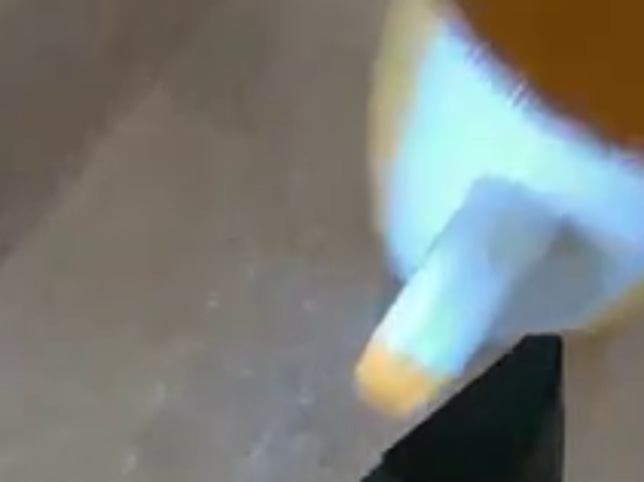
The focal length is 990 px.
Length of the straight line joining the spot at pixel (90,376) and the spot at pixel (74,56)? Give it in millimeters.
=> 87 mm or so.
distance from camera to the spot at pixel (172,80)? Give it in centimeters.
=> 27.3 cm.
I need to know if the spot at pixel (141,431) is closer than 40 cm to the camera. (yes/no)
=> yes
